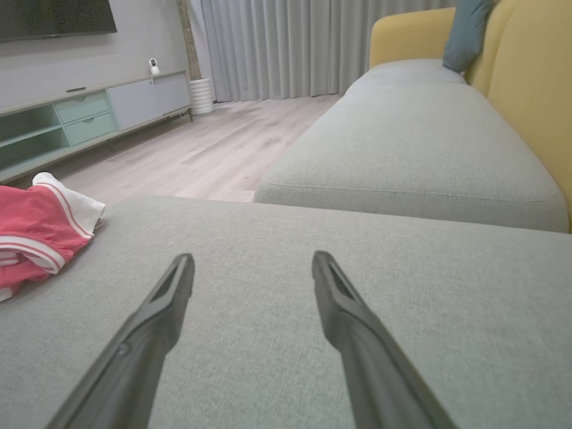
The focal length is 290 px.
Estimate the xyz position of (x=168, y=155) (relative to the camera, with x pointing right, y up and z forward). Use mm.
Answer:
(-869, 437, 2123)

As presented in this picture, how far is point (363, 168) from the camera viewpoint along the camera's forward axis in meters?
0.608

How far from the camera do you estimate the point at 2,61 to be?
1.753 m

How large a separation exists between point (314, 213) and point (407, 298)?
20.7 cm

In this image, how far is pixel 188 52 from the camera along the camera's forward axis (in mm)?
3236

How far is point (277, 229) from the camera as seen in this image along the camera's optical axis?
383 mm

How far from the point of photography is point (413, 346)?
21.6cm

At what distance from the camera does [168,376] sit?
0.674ft

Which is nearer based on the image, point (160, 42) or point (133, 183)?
point (133, 183)

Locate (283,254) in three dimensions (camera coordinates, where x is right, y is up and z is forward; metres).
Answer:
(-0.003, -0.045, 0.328)

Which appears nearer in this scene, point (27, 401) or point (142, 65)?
point (27, 401)

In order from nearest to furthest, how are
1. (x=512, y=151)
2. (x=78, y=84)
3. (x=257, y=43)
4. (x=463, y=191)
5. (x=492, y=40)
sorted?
(x=463, y=191) < (x=512, y=151) < (x=492, y=40) < (x=78, y=84) < (x=257, y=43)

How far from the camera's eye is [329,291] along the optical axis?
90 millimetres

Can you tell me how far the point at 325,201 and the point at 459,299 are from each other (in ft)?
1.177

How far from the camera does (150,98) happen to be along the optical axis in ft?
8.404

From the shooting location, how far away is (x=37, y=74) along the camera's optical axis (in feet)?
6.460

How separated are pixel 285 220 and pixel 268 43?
12.472 feet

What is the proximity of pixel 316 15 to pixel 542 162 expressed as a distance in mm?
3360

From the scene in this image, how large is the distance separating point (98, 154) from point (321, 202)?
2.480m

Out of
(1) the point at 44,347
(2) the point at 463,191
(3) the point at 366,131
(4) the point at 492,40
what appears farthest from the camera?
(4) the point at 492,40

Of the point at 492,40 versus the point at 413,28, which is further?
the point at 413,28

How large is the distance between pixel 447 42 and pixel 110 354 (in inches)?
82.31

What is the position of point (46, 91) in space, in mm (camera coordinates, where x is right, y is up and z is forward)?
(-1786, 933, 2027)
